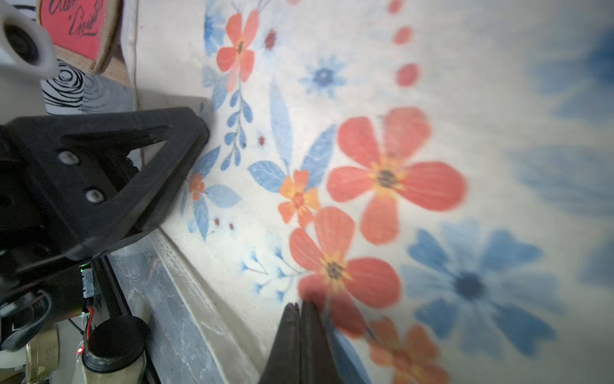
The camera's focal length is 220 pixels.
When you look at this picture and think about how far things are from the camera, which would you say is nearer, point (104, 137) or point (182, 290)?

point (104, 137)

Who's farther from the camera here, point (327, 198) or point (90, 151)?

point (90, 151)

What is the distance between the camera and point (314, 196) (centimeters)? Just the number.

8.9

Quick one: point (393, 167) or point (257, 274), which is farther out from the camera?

point (257, 274)

